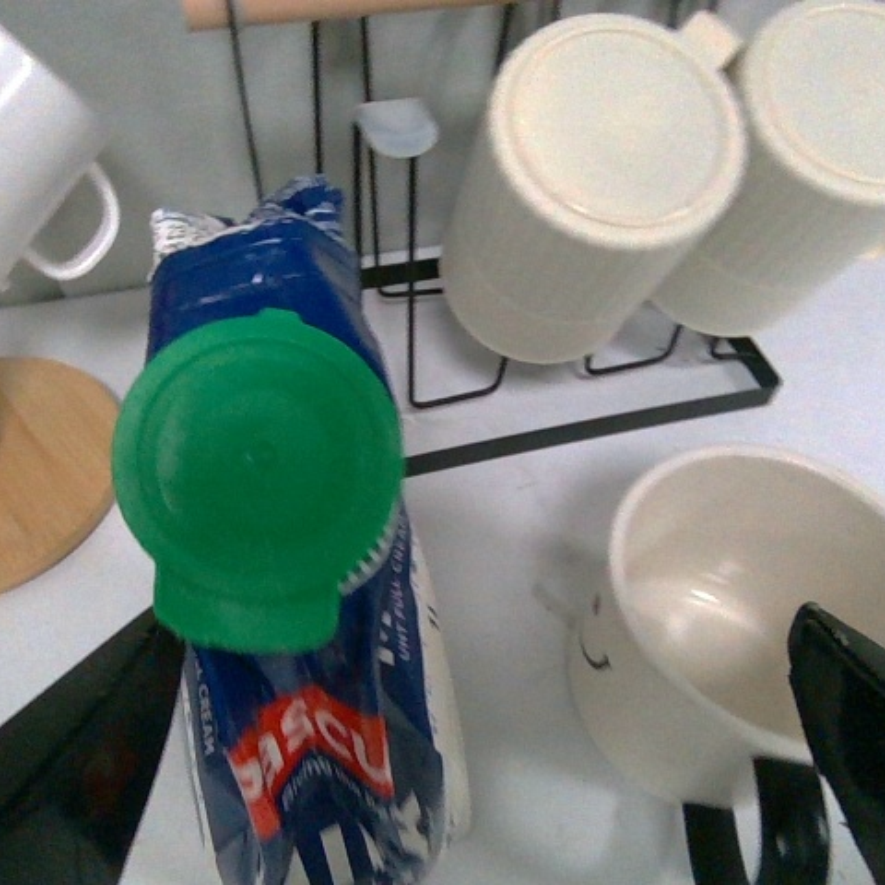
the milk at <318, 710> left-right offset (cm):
2 left
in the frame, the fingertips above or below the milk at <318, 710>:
above
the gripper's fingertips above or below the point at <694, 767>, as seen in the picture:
above
